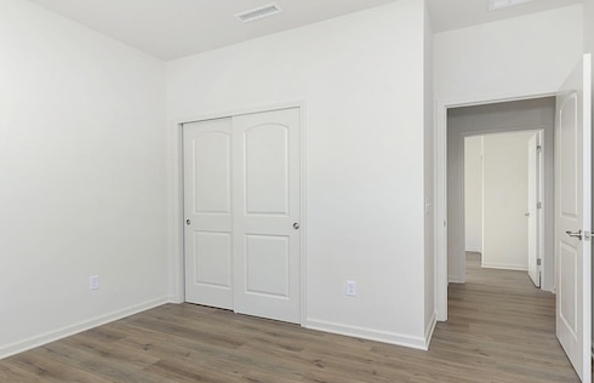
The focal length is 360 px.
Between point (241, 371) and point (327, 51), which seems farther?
point (327, 51)

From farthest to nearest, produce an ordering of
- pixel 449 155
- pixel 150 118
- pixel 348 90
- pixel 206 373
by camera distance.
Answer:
pixel 449 155 → pixel 150 118 → pixel 348 90 → pixel 206 373

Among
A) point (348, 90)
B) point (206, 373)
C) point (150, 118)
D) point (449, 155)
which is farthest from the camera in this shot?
point (449, 155)

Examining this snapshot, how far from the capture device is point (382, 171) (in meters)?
2.97

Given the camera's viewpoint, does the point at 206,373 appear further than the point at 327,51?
No

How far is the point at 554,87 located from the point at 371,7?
1.69 m

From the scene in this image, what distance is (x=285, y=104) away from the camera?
11.1ft

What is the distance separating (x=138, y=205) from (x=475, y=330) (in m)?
3.43

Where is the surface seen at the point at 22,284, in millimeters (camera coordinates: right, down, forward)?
(-2131, 719, 2720)

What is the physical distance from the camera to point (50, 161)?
9.62 feet

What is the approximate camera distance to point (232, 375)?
2.37 metres

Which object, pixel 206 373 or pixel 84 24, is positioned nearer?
pixel 206 373

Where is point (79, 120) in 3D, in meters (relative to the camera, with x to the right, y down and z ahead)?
(-1.94, -0.63, 3.17)

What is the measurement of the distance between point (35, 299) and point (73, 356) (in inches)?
23.2

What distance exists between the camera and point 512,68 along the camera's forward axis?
10.8 feet

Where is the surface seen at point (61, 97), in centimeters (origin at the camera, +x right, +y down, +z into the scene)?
(-202, -80, 303)

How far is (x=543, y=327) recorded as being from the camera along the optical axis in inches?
130

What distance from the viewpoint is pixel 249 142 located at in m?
3.63

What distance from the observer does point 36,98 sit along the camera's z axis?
284 centimetres

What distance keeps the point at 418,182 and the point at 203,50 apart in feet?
8.48

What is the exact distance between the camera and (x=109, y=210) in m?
3.42

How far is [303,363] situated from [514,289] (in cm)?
344

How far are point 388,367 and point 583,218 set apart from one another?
1538 mm
